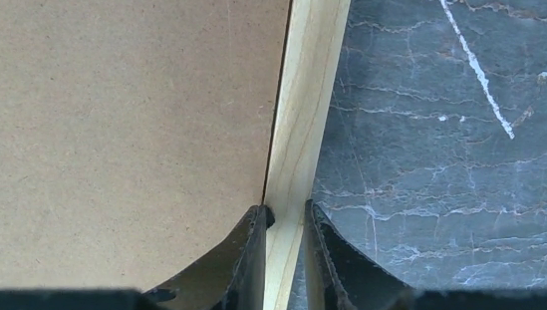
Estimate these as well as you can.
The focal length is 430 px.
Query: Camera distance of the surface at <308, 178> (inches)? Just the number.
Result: 5.8
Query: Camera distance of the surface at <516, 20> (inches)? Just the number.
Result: 5.2
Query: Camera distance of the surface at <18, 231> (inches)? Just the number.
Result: 6.6
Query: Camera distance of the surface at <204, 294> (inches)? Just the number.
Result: 2.9
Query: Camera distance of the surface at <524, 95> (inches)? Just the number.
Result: 5.6
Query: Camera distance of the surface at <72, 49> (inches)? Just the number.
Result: 5.2
